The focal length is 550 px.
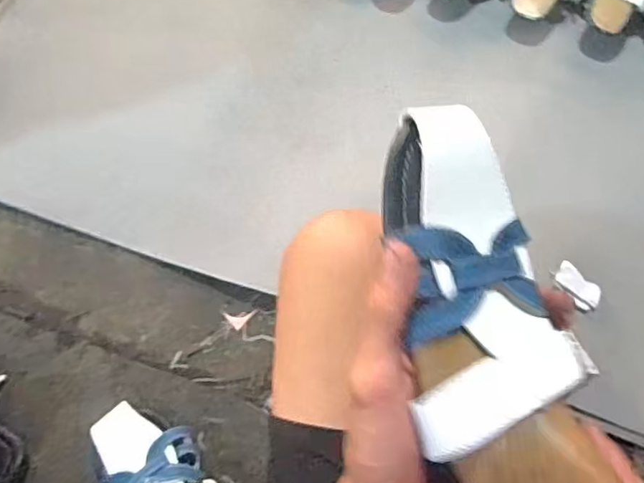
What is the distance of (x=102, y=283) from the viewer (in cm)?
76.0

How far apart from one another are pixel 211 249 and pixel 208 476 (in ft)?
0.84

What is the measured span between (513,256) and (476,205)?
0.114ft

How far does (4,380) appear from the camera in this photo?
72.0cm

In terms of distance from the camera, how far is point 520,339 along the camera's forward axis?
0.886 ft

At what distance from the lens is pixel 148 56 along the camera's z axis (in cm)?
84.9

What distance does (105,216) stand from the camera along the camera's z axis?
0.78 meters

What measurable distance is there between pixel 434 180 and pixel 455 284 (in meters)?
0.05

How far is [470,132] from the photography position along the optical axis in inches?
11.11

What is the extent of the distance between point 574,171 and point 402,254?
579 mm

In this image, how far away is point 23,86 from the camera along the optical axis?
2.836 ft

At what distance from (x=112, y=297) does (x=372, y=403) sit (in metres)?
0.55

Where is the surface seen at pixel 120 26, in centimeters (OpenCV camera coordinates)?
(-29.3, -32.7, 86.1)

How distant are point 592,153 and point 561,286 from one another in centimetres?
24.4

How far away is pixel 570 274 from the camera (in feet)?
1.96

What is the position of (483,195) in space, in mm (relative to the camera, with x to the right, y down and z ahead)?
(86, -25, 282)

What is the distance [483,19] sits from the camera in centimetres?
77.3

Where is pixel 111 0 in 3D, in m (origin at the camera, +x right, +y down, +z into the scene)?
(-0.308, -0.368, 0.866)
